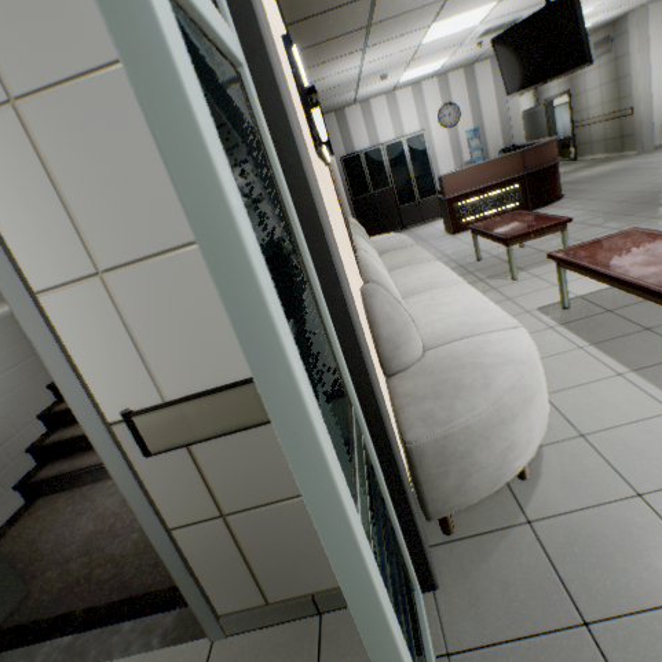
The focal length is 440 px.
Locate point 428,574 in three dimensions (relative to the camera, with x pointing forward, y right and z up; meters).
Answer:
(1.76, 0.41, -1.01)

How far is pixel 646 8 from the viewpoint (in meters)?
10.6

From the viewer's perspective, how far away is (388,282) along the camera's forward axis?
2.94m

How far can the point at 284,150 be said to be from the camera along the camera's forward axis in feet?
4.19

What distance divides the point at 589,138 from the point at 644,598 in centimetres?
1580

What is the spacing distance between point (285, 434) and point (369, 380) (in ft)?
2.60

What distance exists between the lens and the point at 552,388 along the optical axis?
2879mm

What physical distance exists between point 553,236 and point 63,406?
6.65m

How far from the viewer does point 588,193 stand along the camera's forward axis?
28.9 feet

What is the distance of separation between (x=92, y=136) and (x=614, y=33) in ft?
48.7

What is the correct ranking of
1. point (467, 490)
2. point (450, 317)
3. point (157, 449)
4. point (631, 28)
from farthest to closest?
point (631, 28), point (450, 317), point (467, 490), point (157, 449)

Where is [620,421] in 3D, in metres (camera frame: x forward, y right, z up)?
(2.38, 1.62, -0.51)

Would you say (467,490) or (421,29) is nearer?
(467,490)

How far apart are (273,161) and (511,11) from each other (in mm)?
8115

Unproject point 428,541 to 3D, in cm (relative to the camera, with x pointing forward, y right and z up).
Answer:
(203, 47, -101)

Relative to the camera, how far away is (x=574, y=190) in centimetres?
959

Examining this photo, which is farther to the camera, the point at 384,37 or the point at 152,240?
the point at 384,37

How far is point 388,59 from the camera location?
7789mm

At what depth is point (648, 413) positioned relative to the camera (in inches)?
93.0

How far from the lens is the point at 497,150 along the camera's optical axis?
11.6m

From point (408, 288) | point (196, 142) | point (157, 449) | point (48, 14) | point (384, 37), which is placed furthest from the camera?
point (384, 37)

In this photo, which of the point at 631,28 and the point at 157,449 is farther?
the point at 631,28

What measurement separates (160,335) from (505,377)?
1487mm
